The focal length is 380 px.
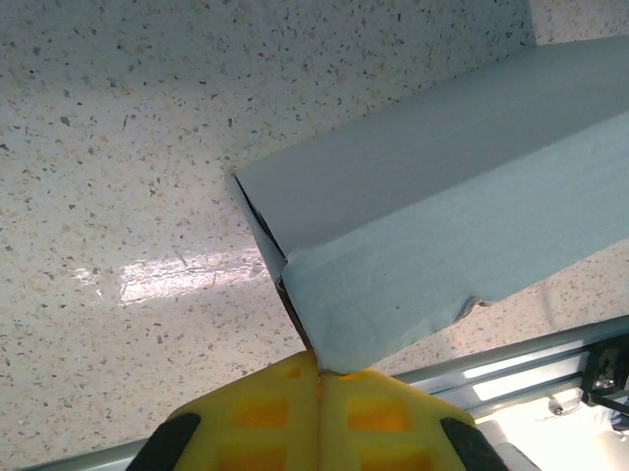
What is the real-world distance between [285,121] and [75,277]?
135mm

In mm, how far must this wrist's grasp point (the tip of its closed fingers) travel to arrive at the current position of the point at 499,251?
54

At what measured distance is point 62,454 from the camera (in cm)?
22.6

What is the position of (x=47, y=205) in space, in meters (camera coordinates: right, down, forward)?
(-0.126, -0.014, 0.180)

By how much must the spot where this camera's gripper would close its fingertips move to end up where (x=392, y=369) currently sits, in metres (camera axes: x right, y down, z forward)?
(0.057, 0.066, 0.190)

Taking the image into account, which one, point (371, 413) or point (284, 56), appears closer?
point (371, 413)

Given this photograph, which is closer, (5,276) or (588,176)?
(588,176)

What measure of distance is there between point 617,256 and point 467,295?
311 mm

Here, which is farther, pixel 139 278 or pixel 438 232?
pixel 139 278

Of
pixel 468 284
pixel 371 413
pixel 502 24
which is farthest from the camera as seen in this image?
pixel 502 24

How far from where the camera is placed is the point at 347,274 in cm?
8.4

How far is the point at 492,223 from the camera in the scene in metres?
0.093

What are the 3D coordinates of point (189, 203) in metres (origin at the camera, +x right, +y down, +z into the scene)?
(-0.065, -0.016, 0.199)

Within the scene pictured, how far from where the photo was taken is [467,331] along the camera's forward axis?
0.293 metres

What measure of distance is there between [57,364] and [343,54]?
22.6 cm

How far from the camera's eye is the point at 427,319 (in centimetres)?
8.8

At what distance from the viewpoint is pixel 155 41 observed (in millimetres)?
170

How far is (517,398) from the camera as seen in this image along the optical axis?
34.1 centimetres

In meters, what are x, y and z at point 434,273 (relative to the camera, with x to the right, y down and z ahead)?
(0.028, 0.009, 0.089)

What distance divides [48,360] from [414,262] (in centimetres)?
21.3

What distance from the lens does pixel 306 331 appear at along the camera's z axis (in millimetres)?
82

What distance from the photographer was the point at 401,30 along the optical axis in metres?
0.201

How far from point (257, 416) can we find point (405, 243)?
0.048 metres

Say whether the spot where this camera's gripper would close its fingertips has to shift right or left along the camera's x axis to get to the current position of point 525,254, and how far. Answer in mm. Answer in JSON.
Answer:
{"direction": "right", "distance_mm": 52}

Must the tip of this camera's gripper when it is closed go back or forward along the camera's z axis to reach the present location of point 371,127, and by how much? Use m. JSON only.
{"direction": "forward", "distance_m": 0.087}

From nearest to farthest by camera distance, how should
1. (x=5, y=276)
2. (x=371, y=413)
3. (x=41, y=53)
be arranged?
(x=371, y=413) → (x=41, y=53) → (x=5, y=276)

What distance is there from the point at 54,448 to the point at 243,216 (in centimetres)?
17.8
